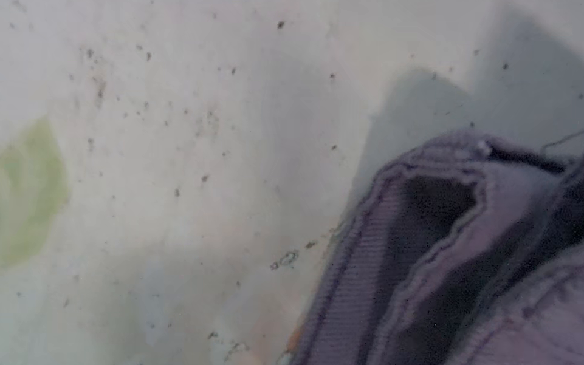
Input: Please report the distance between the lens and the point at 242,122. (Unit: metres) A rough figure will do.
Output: 0.09 m
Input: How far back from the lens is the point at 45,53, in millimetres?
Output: 83 mm
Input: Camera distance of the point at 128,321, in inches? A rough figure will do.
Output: 3 in
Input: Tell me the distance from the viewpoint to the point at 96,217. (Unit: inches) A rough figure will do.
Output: 3 in
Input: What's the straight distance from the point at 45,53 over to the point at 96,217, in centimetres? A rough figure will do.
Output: 3 cm
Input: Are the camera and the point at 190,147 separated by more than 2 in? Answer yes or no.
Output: yes
